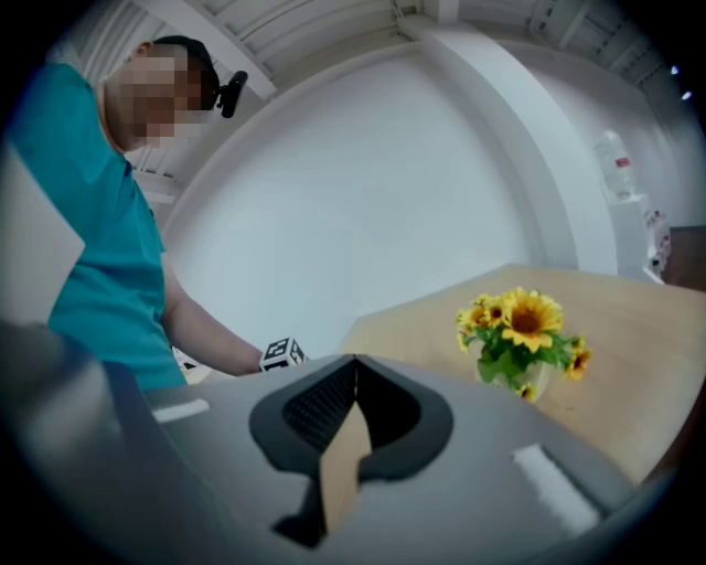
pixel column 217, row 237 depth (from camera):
1318 millimetres
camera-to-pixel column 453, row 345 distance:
420 millimetres
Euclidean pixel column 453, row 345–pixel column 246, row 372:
523 millimetres
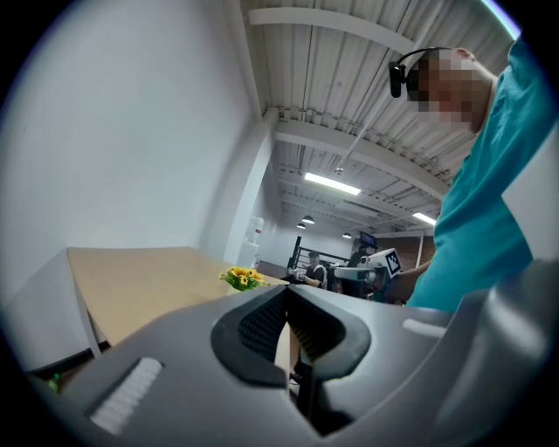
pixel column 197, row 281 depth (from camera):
591 millimetres
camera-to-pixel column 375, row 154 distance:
1658 millimetres
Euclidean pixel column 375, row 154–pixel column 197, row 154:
2332 millimetres
